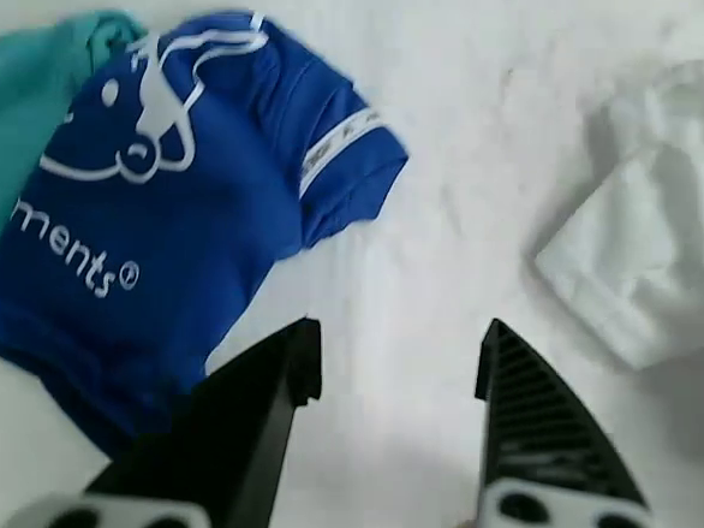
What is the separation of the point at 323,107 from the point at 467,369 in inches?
5.72

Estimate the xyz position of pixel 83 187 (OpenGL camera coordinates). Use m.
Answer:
(-0.123, 0.035, -0.248)

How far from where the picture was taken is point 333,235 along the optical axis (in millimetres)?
267

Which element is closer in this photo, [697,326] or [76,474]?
[697,326]

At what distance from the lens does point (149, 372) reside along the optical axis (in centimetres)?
25.3

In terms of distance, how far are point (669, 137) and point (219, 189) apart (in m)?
0.202

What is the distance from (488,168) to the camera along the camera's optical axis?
26.1 centimetres

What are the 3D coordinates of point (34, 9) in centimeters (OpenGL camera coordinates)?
(-17.0, 13.6, -28.7)

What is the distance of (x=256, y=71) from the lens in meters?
0.245

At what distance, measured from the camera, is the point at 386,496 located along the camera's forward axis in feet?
0.940

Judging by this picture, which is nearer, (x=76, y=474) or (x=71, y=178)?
(x=71, y=178)

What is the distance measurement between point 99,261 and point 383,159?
0.463ft

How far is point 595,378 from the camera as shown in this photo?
26.5 cm

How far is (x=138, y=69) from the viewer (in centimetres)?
22.6

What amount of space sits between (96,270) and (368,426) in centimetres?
15.5

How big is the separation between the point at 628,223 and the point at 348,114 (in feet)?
0.457

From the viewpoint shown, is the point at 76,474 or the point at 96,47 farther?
the point at 76,474

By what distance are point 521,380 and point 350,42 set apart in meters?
0.207

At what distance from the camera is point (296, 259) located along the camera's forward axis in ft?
0.915

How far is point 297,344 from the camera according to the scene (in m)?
0.124

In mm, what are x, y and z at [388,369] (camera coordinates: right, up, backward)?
(19, -54, -278)
